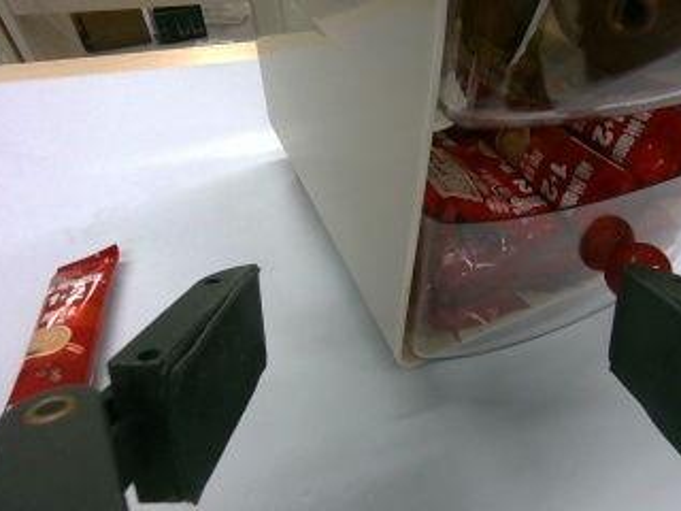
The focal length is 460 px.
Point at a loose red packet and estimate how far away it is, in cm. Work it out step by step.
Pixel: (64, 324)
Opposite edges: (39, 317), (99, 339)
Apparent size = √((99 - 39)² + (339 - 317)²) = 64 px
Real size ≈ 2.3 cm
Distance from the camera = focal length × real size / apparent size = 460 × 2.3 / 64 = 16.5 cm
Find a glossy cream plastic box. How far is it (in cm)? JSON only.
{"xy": [350, 160], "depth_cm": 13.4}
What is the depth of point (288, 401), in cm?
15.7
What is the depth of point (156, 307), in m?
0.181
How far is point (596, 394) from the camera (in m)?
0.165
